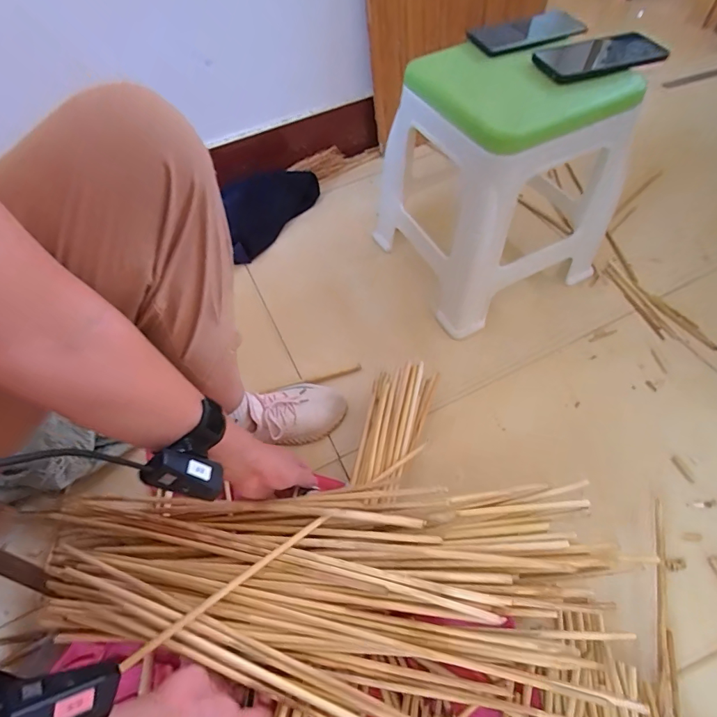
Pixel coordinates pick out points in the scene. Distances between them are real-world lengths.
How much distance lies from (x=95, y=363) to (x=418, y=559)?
361mm

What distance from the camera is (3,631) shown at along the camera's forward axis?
1.736ft

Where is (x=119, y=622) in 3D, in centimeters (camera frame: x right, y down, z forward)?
(-24.5, 27.1, 42.5)

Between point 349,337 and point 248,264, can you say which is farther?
point 248,264

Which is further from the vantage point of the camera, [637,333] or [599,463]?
[637,333]

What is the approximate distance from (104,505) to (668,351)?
89.3 centimetres

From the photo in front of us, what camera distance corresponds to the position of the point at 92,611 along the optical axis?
0.43 metres

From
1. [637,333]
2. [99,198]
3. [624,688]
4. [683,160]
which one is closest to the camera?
[99,198]

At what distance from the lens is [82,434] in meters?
0.62

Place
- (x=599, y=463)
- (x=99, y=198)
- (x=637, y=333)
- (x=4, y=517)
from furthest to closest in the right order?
(x=637, y=333) → (x=599, y=463) → (x=4, y=517) → (x=99, y=198)

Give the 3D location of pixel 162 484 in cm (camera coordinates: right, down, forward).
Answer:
(-16.9, 10.9, 35.7)

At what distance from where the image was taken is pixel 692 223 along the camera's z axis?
52.17 inches

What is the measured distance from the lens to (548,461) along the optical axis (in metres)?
0.61

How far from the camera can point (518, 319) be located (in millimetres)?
757

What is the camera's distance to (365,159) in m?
1.06

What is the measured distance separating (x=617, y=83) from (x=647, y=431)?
0.48 meters

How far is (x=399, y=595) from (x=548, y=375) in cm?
42.8

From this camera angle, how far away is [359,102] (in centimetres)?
95.3

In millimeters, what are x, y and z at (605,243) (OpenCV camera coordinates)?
(459, -212, 769)

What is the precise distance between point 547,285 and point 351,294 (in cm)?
38.2

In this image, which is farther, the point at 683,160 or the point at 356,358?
the point at 683,160

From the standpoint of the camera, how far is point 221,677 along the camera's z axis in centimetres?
41.6

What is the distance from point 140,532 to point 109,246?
15.39 inches
